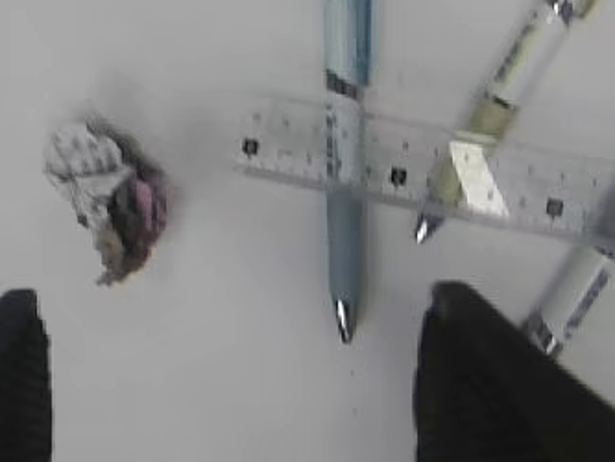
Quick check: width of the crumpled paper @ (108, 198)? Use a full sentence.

From the image, the width of the crumpled paper @ (108, 198) is estimated at 34 millimeters.

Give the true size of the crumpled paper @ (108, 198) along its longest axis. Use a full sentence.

The longest measurement of the crumpled paper @ (108, 198) is around 53 millimeters.

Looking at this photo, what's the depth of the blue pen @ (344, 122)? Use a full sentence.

The blue pen @ (344, 122) lies at roughly 302 millimeters from the camera.

